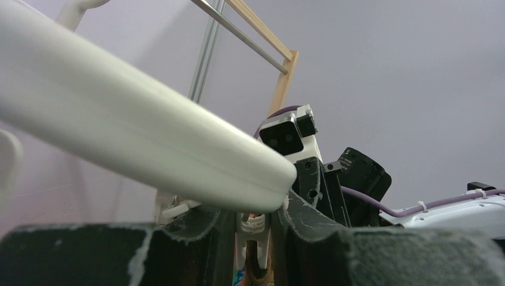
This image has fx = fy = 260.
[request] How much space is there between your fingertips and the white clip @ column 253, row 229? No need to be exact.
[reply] ~37 millimeters
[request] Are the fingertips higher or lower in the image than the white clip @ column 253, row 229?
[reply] higher
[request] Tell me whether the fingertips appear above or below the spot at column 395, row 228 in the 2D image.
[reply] above
